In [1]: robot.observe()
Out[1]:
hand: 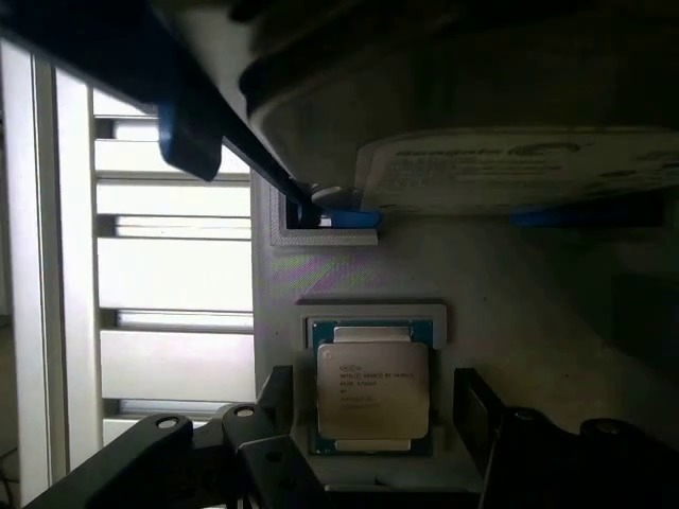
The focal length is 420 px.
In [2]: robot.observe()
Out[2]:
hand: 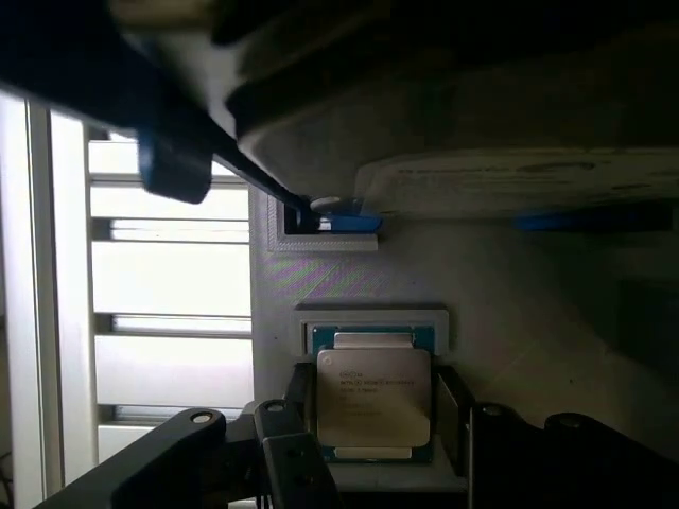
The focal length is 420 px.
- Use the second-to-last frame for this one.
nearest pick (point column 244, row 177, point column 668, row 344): Point column 668, row 344
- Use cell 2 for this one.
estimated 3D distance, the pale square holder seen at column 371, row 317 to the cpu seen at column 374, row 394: 2.8 cm
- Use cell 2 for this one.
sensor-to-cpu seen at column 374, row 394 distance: 15.2 cm
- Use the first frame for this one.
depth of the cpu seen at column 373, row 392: 15.6 cm
